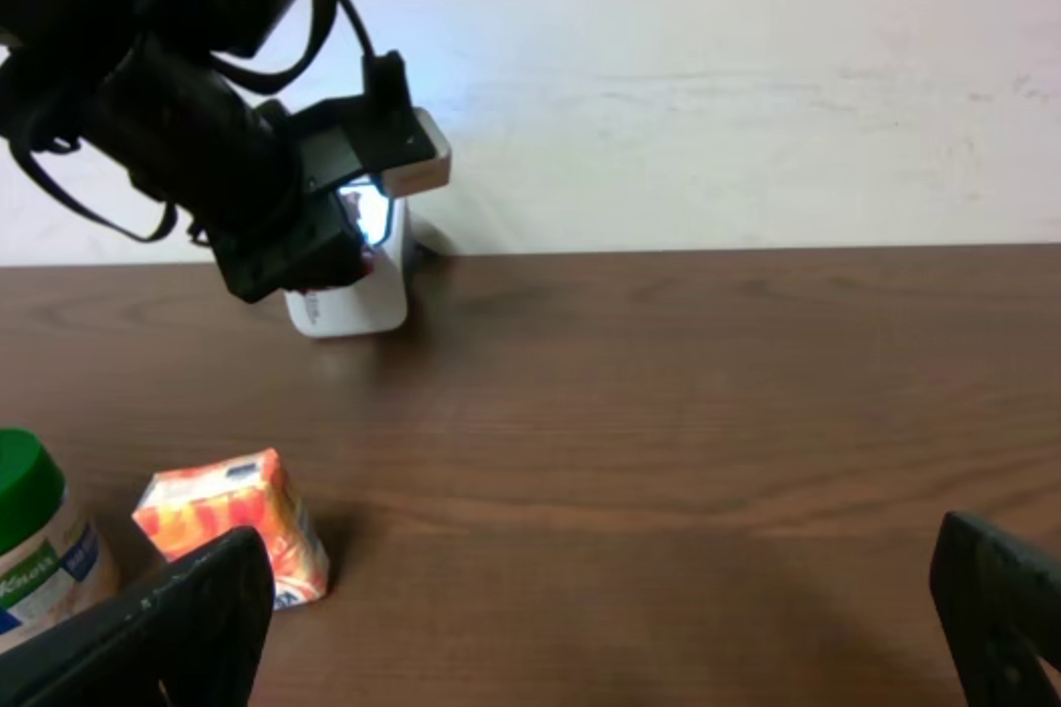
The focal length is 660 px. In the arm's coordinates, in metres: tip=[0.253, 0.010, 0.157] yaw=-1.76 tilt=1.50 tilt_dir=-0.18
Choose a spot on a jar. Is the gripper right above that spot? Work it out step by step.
Jar: pixel (37, 573)
Spot straight below the gripper: below the image
Gap right in the image ≈ -0.233 m
Gap up in the image ≈ 0.115 m
Image right, in the arm's axes = (cos(yaw), sin(yaw)) = (cos(-1.76), sin(-1.76)) = (-0.188, -0.982)
Image up, in the arm's axes = (-sin(yaw), cos(yaw)) = (0.982, -0.188)
Move = gap right × image right + gap up × image up = -0.233 × (-0.188, -0.982) + 0.115 × (0.982, -0.188) = (0.157, 0.207) m
New position = tip + move = (0.253, 0.010) + (0.157, 0.207) = (0.410, 0.217) m
Distance to move = √(0.157² + 0.207²) = 0.260 m
Lined up (within 0.02 m)? 0.260 ≥ 0.02, so no
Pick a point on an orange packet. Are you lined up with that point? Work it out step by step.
Orange packet: pixel (220, 496)
Spot straight below the gripper: below the image
Gap right in the image ≈ -0.153 m
Gap up in the image ≈ 0.125 m
Image right, in the arm's axes = (cos(yaw), sin(yaw)) = (cos(-1.76), sin(-1.76)) = (-0.188, -0.982)
Image up, in the arm's axes = (-sin(yaw), cos(yaw)) = (0.982, -0.188)
Move = gap right × image right + gap up × image up = -0.153 × (-0.188, -0.982) + 0.125 × (0.982, -0.188) = (0.152, 0.127) m
New position = tip + move = (0.253, 0.010) + (0.152, 0.127) = (0.405, 0.137) m
Distance to move = √(0.152² + 0.127²) = 0.198 m
Lined up (within 0.02 m)? 0.198 ≥ 0.02, so no
